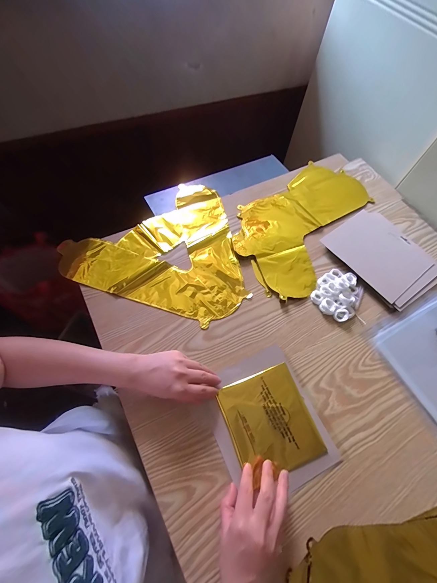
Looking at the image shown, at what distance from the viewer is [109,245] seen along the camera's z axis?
546 mm

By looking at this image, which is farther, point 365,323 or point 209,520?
point 365,323

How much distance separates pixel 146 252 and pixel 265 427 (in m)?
0.401

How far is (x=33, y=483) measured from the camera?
0.725 feet

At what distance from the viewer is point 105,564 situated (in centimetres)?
24.4

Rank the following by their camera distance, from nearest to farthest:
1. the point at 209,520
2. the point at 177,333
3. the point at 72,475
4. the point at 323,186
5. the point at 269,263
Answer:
the point at 72,475
the point at 209,520
the point at 177,333
the point at 269,263
the point at 323,186

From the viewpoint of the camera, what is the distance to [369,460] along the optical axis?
0.393 metres

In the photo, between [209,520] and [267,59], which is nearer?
[209,520]

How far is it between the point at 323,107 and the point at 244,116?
288 mm

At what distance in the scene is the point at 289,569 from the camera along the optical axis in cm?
32.7

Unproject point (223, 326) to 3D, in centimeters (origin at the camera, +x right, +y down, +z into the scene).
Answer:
(0.8, 6.6, 47.6)

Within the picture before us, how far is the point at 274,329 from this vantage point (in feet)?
1.572

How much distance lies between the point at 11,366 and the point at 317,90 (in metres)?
1.128

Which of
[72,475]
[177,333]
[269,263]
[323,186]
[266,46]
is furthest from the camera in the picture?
[266,46]

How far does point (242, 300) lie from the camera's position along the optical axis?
0.503 m

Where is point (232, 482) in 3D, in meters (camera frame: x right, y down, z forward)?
(0.020, 0.275, 0.367)

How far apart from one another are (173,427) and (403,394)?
1.304ft

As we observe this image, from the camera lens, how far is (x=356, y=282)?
1.739 feet

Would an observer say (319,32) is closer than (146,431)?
No

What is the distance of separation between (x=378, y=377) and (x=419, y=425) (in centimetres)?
9.0

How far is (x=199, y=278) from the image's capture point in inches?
20.42

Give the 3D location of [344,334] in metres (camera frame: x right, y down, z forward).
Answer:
(0.241, 0.082, 0.485)

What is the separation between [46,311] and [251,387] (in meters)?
0.985
